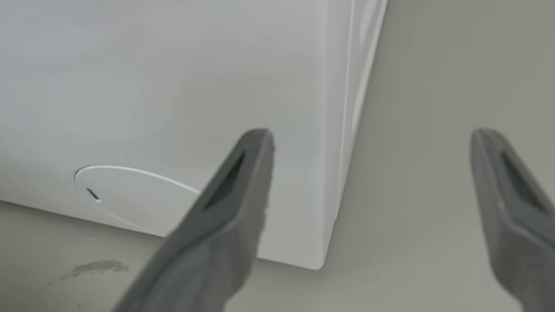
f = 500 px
Of the pair the point at <416, 247> and the washing machine at <22, 8>, the one farther out is the point at <416, 247>.
Between the point at <467, 65> and the point at <152, 49>, the one lying at greater depth is the point at <467, 65>.
As for the point at <286, 3> and the point at <184, 44>, the farther away is the point at <184, 44>.
The real-world distance between the washing machine at <22, 8> and the point at <29, 115> is approximately 95 mm.
The point at <29, 115> sits 304 mm from the camera.
The point at <235, 197> sits 93 mm from the camera.
The point at <286, 3> lies at a distance from the point at <184, 44> of about 54 mm.
